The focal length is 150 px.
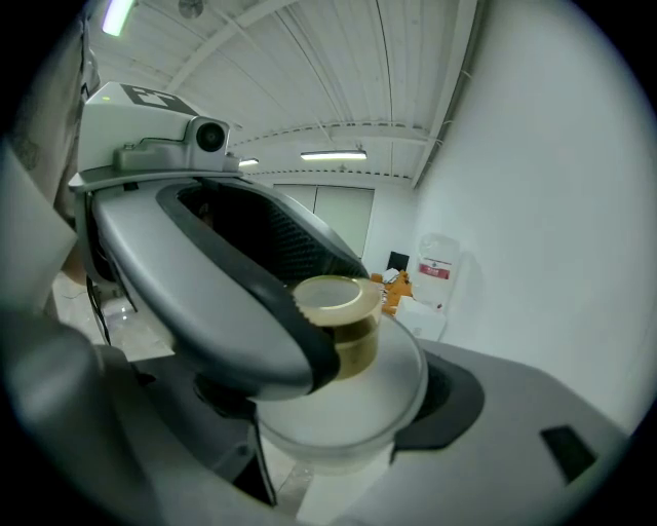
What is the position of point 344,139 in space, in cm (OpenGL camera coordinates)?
(21.7, 205.0, -219.3)

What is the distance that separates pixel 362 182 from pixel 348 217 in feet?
3.514

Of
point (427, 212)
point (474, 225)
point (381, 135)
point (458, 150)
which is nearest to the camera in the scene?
point (474, 225)

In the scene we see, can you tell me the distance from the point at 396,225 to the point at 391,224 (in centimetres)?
13.7

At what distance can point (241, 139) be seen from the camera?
8.607 feet

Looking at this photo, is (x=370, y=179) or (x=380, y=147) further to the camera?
(x=370, y=179)

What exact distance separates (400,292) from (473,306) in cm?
145.0

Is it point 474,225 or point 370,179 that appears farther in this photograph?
point 370,179

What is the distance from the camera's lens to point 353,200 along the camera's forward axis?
426.6cm

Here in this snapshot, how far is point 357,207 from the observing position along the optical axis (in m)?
4.248

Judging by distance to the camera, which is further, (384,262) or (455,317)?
(384,262)

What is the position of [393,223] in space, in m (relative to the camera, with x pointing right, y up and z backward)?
(1.630, 1.020, -3.854)

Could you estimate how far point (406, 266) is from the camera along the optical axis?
325.9 cm

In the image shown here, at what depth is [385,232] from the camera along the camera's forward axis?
397.5cm

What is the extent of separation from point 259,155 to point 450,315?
4934 millimetres

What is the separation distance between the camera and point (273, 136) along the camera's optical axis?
2.507m

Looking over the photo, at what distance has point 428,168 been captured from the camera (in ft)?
8.102

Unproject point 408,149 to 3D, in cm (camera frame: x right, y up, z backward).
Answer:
(137.5, 202.7, -226.9)

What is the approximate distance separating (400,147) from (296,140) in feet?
6.166

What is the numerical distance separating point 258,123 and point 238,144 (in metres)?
1.231

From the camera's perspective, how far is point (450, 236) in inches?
46.95

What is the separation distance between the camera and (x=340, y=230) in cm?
455.5

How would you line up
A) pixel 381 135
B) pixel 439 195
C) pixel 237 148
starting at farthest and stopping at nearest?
pixel 237 148 → pixel 381 135 → pixel 439 195
